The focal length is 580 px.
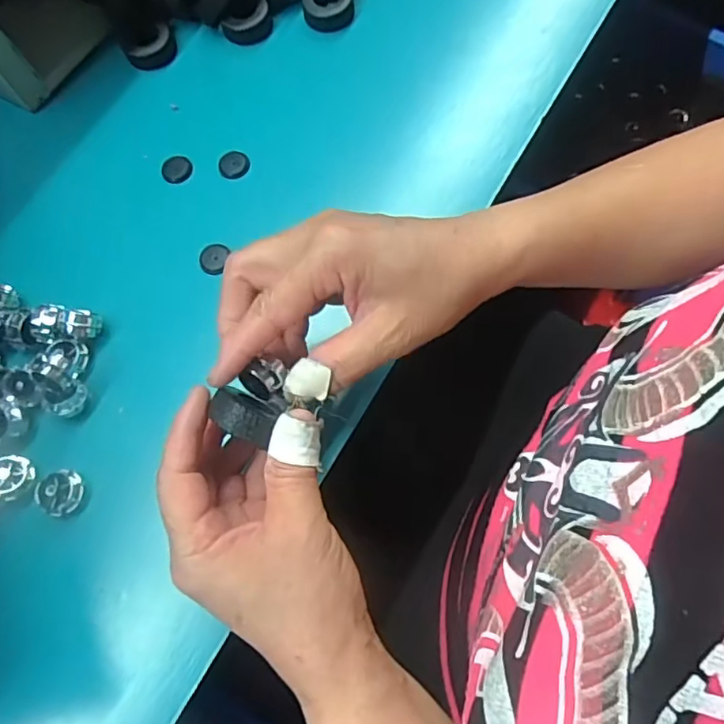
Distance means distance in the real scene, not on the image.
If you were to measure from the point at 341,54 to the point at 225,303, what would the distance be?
0.859ft

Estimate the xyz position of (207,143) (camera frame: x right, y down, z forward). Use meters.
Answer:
(-0.111, -0.157, 0.418)

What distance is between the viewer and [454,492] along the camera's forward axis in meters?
0.53

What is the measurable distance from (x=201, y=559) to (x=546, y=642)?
0.14 m

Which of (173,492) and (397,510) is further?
(397,510)

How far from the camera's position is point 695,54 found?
69.0 centimetres

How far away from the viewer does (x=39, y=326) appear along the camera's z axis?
0.36 m

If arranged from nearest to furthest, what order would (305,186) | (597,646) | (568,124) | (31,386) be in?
(597,646), (31,386), (305,186), (568,124)

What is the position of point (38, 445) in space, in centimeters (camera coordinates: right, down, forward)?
(-19.2, 4.9, 34.5)

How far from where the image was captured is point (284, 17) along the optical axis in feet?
1.51

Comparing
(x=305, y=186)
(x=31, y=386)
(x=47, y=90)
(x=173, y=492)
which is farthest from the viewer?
(x=47, y=90)

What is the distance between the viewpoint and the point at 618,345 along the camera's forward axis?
26.7 cm

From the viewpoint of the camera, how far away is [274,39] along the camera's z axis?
45.6 centimetres

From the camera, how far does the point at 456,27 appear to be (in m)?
0.44

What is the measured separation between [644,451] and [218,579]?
0.17m

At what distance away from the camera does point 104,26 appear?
47.7 centimetres

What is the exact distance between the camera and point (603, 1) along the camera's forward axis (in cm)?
42.9

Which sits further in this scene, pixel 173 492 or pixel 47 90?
pixel 47 90

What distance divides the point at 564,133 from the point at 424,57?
41.4 cm

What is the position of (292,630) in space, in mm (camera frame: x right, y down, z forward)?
(-28, 109, 235)

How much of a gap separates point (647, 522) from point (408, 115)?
318 mm

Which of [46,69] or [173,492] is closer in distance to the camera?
[173,492]

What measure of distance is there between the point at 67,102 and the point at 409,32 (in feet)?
0.89
